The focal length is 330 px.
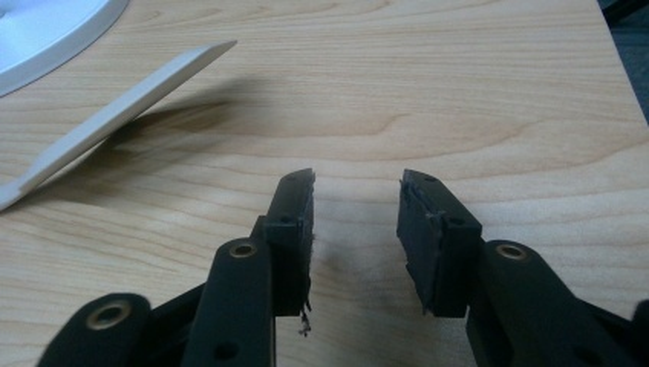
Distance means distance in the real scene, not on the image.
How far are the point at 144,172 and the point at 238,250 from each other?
10.9cm

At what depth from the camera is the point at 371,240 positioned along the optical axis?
0.120m

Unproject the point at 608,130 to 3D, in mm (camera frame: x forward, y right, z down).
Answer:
(130, 112, -21)

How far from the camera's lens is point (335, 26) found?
19.9 centimetres

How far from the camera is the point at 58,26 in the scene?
23.8cm

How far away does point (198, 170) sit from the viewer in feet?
0.497

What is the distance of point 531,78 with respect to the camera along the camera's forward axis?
151 mm

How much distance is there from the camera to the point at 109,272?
129mm

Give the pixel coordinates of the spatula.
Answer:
(115, 115)

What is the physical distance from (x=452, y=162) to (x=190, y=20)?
8.08 inches

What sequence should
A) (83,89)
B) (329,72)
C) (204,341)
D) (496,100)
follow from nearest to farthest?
(204,341), (496,100), (329,72), (83,89)

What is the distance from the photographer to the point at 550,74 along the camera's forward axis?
0.151 m

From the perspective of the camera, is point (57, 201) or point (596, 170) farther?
point (57, 201)

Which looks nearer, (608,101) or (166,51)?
(608,101)

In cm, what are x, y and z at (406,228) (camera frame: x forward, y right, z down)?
(9.3, 2.3, 1.3)

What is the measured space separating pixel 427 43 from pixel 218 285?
0.547ft

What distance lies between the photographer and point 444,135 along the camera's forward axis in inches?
5.55

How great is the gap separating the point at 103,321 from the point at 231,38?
0.635 ft
